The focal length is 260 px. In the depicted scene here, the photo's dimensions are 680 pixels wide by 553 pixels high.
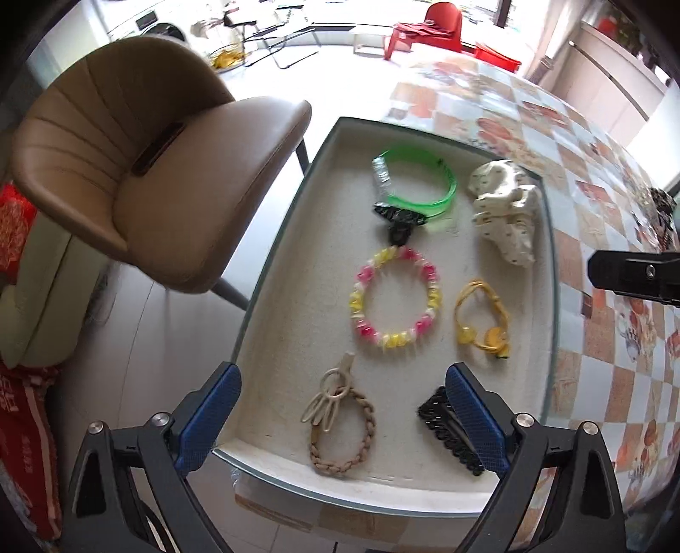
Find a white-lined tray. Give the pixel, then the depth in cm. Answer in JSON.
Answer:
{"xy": [298, 264], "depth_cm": 19.6}

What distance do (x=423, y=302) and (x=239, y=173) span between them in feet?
1.252

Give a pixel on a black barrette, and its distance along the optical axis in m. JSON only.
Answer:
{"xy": [450, 430], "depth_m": 0.147}

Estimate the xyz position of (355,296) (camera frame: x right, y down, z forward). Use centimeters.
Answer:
(0.9, 0.4, 17.6)

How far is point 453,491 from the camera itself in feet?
0.459

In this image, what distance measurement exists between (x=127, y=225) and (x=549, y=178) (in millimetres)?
715

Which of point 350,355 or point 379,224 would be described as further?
point 379,224

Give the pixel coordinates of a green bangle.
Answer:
(418, 183)

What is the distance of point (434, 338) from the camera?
0.175 meters

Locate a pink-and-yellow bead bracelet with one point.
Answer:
(395, 298)

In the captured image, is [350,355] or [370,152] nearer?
[350,355]

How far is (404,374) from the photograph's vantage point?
0.168 meters

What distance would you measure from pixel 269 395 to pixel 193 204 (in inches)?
14.42

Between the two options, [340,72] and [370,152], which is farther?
[340,72]

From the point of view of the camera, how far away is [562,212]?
0.213m

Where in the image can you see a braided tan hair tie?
(340, 421)

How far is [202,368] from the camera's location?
72.7 centimetres

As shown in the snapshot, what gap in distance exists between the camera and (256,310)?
0.159 metres

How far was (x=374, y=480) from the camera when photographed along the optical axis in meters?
0.147

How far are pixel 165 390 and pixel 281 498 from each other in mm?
819

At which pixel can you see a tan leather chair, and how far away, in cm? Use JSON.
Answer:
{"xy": [140, 162], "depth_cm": 42.9}

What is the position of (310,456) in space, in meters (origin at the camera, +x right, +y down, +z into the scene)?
(-0.022, 0.112, 0.151)

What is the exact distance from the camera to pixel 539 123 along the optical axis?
10.38 inches
